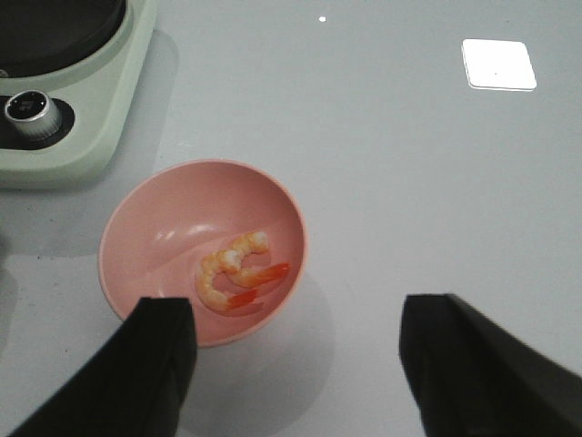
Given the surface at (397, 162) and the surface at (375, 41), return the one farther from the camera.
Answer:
surface at (375, 41)
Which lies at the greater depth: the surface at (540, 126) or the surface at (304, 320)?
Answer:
surface at (540, 126)
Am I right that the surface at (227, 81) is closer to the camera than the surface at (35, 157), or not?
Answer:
No.
